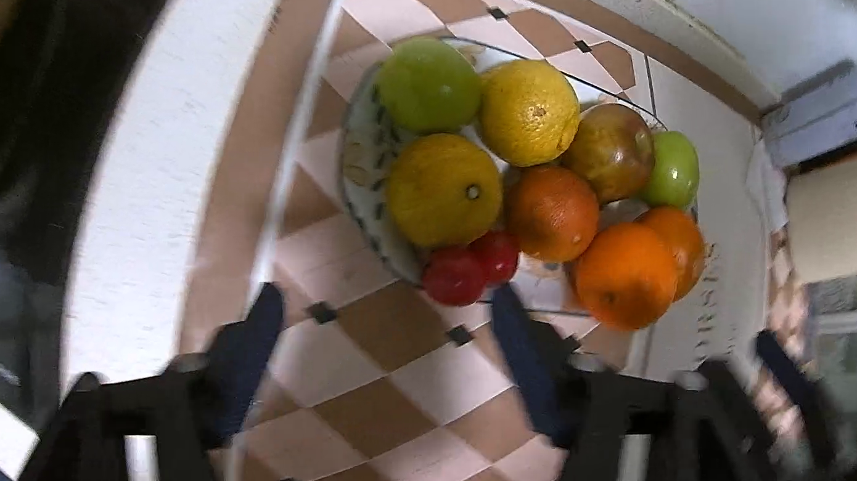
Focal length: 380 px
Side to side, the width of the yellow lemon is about 58 millimeters.
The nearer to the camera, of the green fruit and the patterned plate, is the green fruit.
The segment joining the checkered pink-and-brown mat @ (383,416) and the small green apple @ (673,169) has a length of 246 millimeters.
